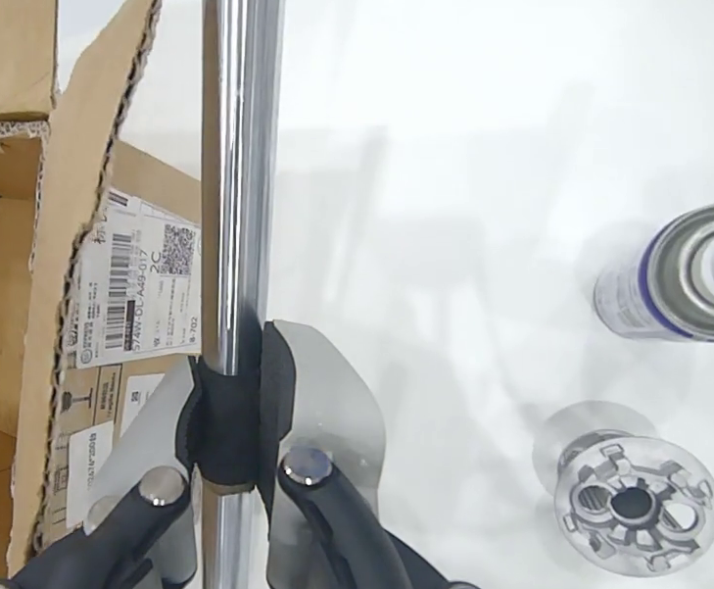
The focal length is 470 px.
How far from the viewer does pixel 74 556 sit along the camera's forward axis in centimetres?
6.1

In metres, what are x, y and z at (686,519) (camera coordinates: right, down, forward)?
(0.129, 0.090, 0.204)

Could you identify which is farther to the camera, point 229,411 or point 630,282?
point 630,282

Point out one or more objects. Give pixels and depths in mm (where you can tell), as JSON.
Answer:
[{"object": "spray can", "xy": [700, 277], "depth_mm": 168}, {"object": "white label", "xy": [136, 293]}, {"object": "shiny metal rod", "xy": [234, 112], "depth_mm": 94}]

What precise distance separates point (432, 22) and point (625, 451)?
250mm

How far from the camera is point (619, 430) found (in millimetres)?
261

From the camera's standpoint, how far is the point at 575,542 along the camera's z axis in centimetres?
21.7

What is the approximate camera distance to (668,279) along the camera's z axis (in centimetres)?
17.6

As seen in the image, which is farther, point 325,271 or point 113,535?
point 325,271

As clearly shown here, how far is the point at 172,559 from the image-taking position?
7.4 cm

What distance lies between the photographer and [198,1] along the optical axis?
0.355 meters

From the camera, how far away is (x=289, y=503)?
0.076 meters

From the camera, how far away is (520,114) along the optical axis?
0.286 metres

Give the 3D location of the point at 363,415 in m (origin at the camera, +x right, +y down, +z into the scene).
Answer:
(0.001, 0.025, 0.095)

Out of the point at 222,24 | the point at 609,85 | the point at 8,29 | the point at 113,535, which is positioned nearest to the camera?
the point at 113,535

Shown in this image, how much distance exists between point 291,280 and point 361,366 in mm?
71

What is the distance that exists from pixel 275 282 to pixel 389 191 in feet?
0.300

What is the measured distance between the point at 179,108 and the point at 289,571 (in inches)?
13.62
